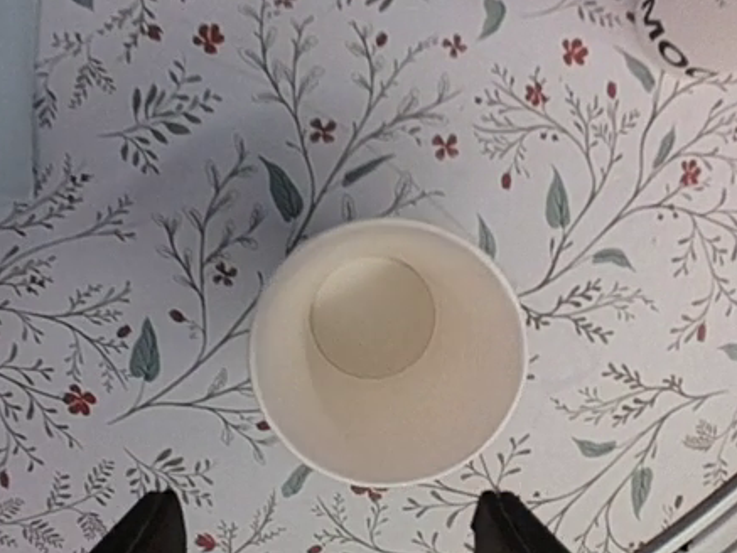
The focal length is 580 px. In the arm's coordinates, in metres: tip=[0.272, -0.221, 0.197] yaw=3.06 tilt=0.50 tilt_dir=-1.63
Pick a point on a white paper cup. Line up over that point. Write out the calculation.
White paper cup: at (390, 339)
Going straight down, the gripper lands at: (336, 354)
Gap right in the picture ≈ 0.027 m
Gap up in the picture ≈ 0.007 m
Picture right, in the arm's axes = (cos(yaw), sin(yaw)) = (cos(3.06), sin(3.06)) = (-0.997, 0.082)
Picture up, in the arm's axes = (-sin(yaw), cos(yaw)) = (-0.082, -0.997)
Move = gap right × picture right + gap up × picture up = 0.027 × (-0.997, 0.082) + 0.007 × (-0.082, -0.997) = (-0.027, -0.005) m
Target = tip + move = (0.272, -0.221) + (-0.027, -0.005) = (0.245, -0.226) m
Length of the move = √((-0.027)² + (-0.005)²) = 0.027 m
Lined up already (within 0.02 m)? 0.027 ≥ 0.02, so no
